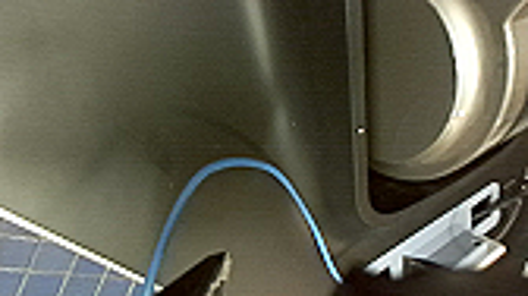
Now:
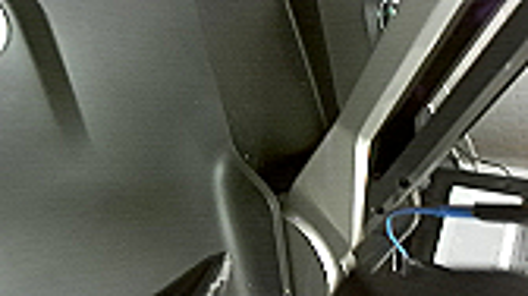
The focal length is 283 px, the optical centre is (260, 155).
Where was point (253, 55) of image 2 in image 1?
out of view
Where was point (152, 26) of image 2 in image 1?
out of view
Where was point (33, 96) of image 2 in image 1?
out of view
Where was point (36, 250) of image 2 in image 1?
out of view
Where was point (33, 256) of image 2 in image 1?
out of view
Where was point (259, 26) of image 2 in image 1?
out of view
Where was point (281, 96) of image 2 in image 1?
out of view
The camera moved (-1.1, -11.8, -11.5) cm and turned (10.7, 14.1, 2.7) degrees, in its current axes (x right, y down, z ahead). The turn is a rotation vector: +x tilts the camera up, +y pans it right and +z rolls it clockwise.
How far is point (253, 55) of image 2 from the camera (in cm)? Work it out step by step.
Match in image 1: out of view, so can't triangulate
Estimated depth ≈ 35.5 cm
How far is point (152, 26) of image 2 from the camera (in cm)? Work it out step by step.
Match in image 1: out of view, so can't triangulate
Estimated depth ≈ 23.6 cm
